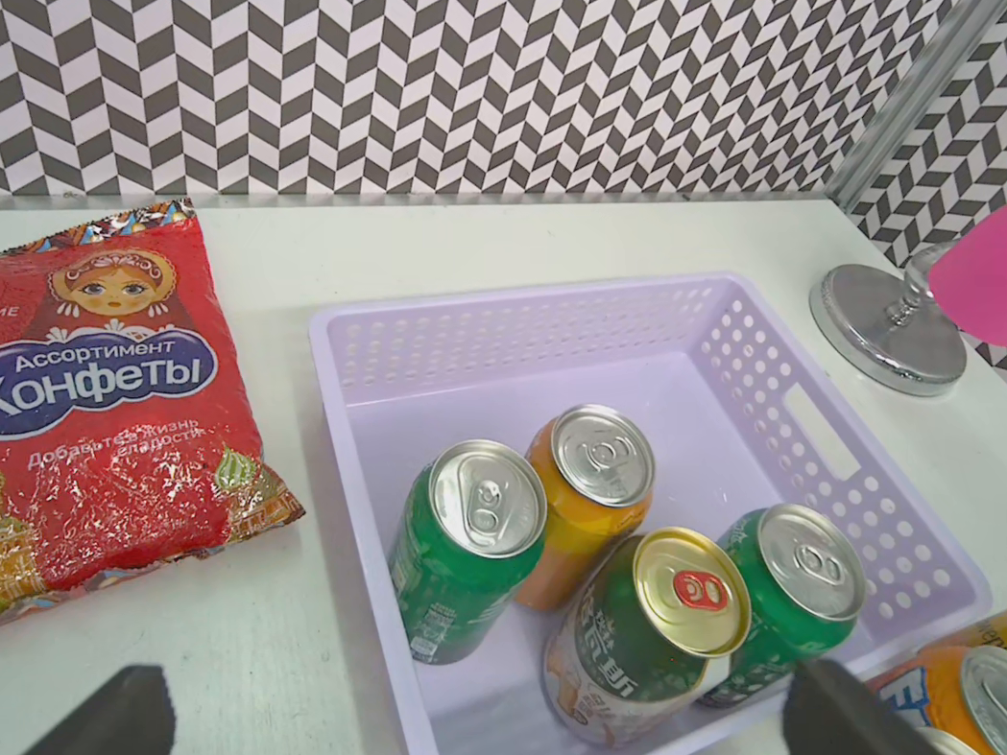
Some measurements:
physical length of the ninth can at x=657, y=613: 11.8 cm
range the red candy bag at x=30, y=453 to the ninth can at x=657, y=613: 30.1 cm
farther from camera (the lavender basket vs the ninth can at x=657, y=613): The lavender basket
